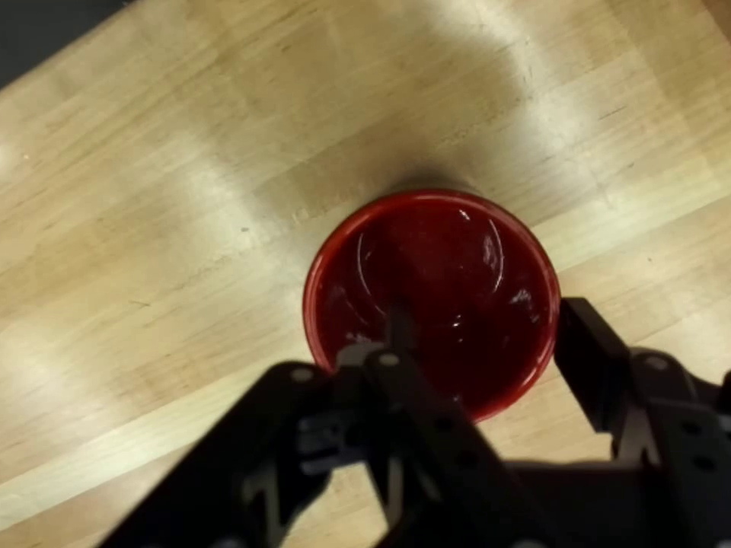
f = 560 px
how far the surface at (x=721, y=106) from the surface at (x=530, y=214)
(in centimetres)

9 centimetres

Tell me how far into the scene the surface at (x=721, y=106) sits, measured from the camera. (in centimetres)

24 centimetres

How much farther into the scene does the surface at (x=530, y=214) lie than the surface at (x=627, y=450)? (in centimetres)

14 centimetres

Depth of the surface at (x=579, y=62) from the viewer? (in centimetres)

24 centimetres

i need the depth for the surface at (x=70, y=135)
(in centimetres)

28 centimetres

